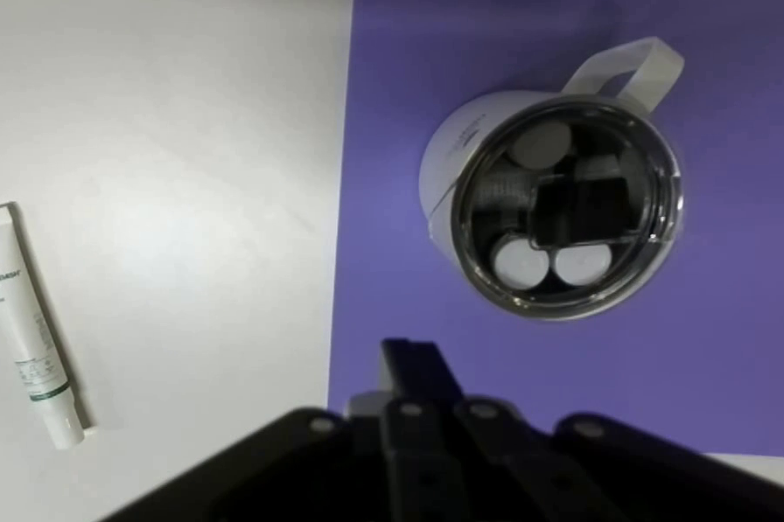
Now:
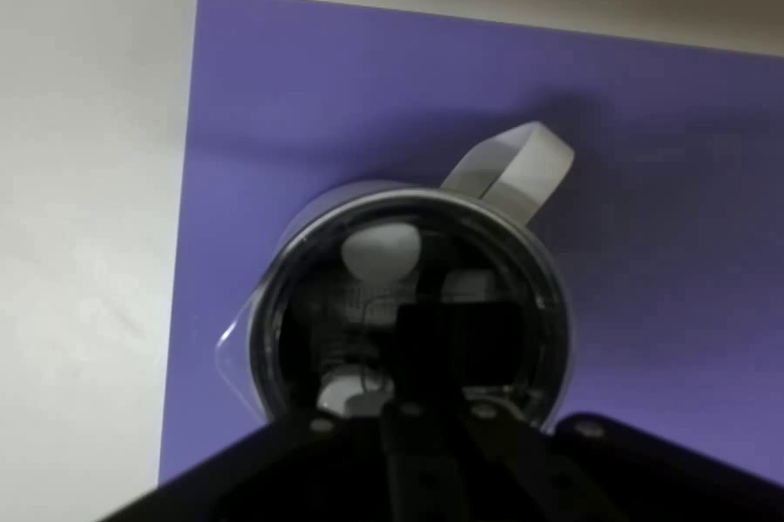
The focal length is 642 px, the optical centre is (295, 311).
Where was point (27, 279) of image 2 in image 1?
[224, 194]
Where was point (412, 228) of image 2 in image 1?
[565, 126]
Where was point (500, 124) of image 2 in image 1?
[606, 35]
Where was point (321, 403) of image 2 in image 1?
[497, 259]
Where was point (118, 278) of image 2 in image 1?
[295, 188]
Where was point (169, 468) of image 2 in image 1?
[338, 336]
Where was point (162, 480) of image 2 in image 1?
[333, 346]
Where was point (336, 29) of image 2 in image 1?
out of view
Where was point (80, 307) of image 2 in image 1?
[266, 213]
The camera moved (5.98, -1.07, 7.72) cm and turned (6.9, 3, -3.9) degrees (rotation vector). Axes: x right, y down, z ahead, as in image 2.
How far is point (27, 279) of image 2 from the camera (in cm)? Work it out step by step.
Same point in image 1: (224, 194)
Lens distortion: small
With the camera's turn undone = (224, 194) rotated by (-6.9, -3, 3.9) degrees = (197, 266)
Disparity in x = 197 - 27 = 170 px
Pixels from centre = 197 - 295 = -98 px
Depth = (focal length * move right - pixels from centre * move ahead) / disparity = (642 * 5.98 - (-98) * 7.72) / 170 = (3839.16 - (-756.56)) / 170 = 4595.72 / 170 = 27.0 cm
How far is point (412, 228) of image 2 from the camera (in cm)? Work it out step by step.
Same point in image 1: (565, 126)
Lens distortion: small
With the camera's turn undone = (565, 126) rotated by (-6.9, -3, 3.9) degrees = (529, 227)
Disparity in x = 529 - 412 = 117 px
Pixels from centre = 529 - 295 = 234 px
Depth = (focal length * move right - pixels from centre * move ahead) / disparity = (642 * 5.98 - 234 * 7.72) / 117 = (3839.16 - 1806.48) / 117 = 2032.68 / 117 = 17.4 cm
